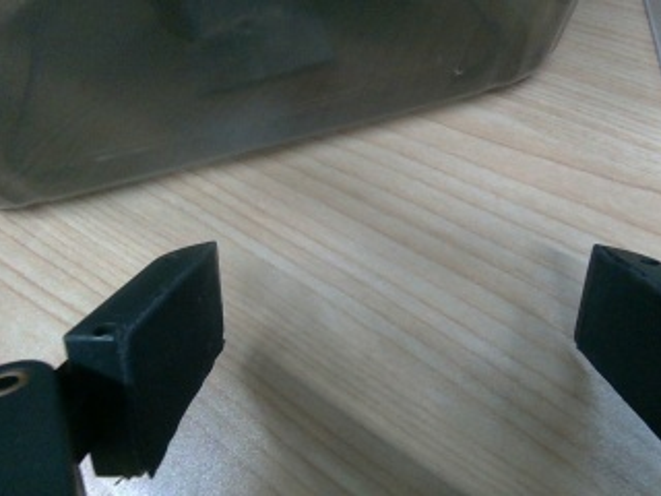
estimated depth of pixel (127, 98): 4 inches
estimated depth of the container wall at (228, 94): 5 inches
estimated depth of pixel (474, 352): 4 inches
